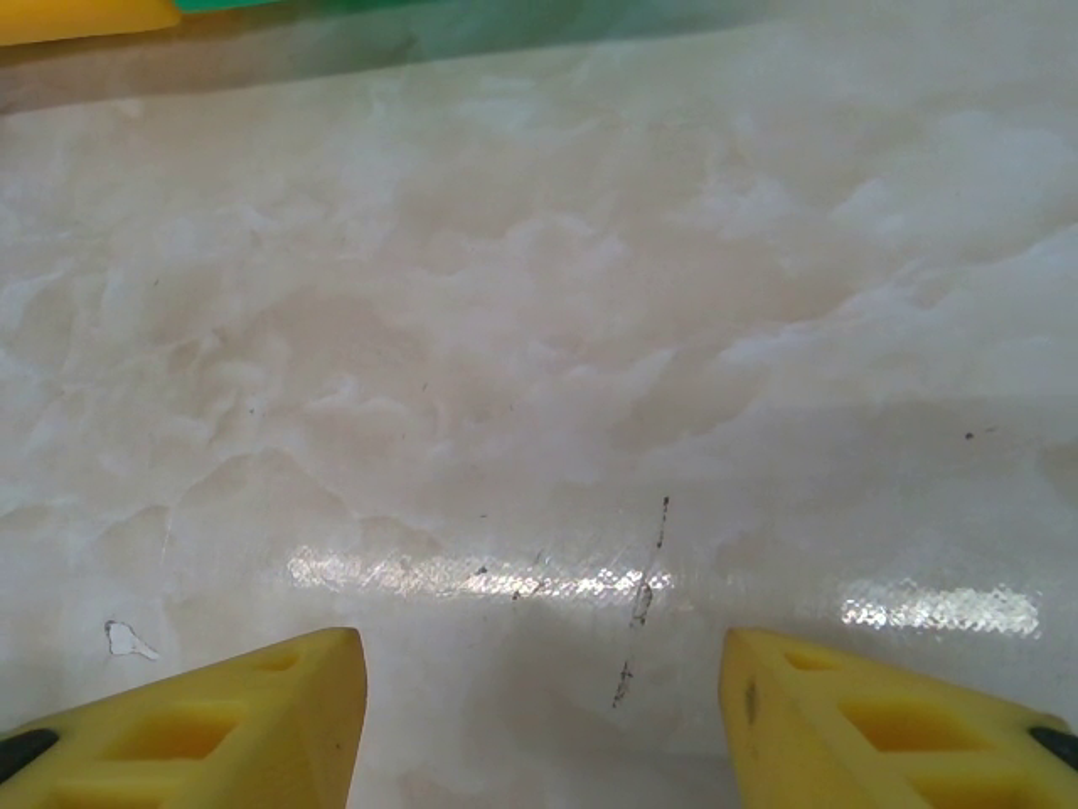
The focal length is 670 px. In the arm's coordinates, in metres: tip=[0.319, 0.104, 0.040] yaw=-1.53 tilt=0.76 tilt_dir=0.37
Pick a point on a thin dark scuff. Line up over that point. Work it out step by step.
Thin dark scuff: at (647, 590)
Where the gripper would land: (590, 644)
Gap right in the picture: about 0.010 m
Gap up in the picture: about 0.010 m
Picture right, in the arm's axes = (cos(yaw), sin(yaw)) = (cos(-1.53), sin(-1.53)) = (0.041, -0.999)
Picture up, in the arm's axes = (-sin(yaw), cos(yaw)) = (0.999, 0.041)
Move = gap right * picture right + gap up * picture up = 0.010 * (0.041, -0.999) + 0.010 * (0.999, 0.041) = (0.010, -0.010) m
Goal = tip + move = (0.319, 0.104) + (0.010, -0.010) = (0.329, 0.094) m
Distance to move = sqrt(0.010^2 + (-0.010)^2) = 0.014 m
Lined up before the move (within 0.02 m)? 0.014 < 0.02, so yes
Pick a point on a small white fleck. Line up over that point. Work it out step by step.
Small white fleck: at (122, 639)
Where the gripper would land: (590, 644)
Gap right in the picture: about -0.109 m
Gap up in the picture: about -0.001 m
Picture right, in the arm's axes = (cos(yaw), sin(yaw)) = (cos(-1.53), sin(-1.53)) = (0.041, -0.999)
Picture up, in the arm's axes = (-sin(yaw), cos(yaw)) = (0.999, 0.041)
Move = gap right * picture right + gap up * picture up = -0.109 * (0.041, -0.999) + (-0.001) * (0.999, 0.041) = (-0.005, 0.109) m
Goal = tip + move = (0.319, 0.104) + (-0.005, 0.109) = (0.314, 0.213) m
Distance to move = sqrt((-0.005)^2 + 0.109^2) = 0.109 m
Lined up before the move (within 0.02 m)? 0.109 >= 0.02, so no
